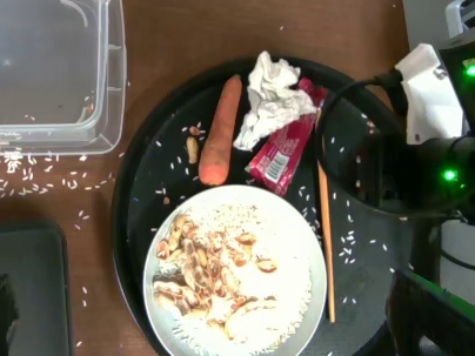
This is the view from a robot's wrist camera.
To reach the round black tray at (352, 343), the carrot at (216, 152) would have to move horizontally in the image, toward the right.
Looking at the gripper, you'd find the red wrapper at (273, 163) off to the right in this shot.
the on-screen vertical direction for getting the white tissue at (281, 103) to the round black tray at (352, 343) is down
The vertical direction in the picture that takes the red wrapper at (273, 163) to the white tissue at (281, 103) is up.
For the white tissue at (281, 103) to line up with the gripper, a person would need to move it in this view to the left.
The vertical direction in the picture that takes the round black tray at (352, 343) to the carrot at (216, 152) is up.
